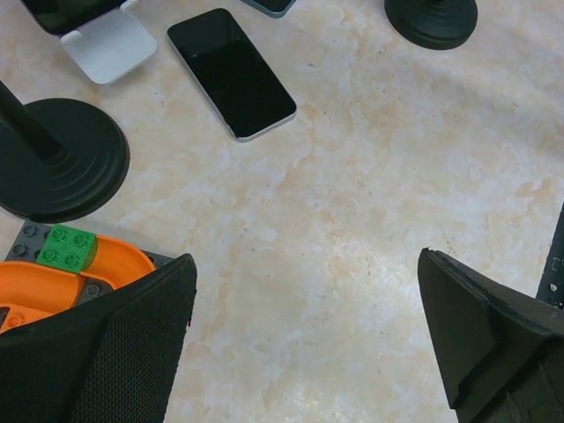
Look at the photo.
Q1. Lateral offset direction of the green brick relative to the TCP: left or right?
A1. left

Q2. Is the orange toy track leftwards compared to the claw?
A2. yes

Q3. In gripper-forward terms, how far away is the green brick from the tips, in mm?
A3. 75 mm

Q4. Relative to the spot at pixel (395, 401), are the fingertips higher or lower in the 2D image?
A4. higher

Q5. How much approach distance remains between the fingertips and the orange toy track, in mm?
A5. 50 mm

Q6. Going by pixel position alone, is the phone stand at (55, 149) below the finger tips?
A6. no

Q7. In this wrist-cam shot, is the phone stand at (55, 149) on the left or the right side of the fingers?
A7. left

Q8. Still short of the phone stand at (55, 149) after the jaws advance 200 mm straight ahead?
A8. no

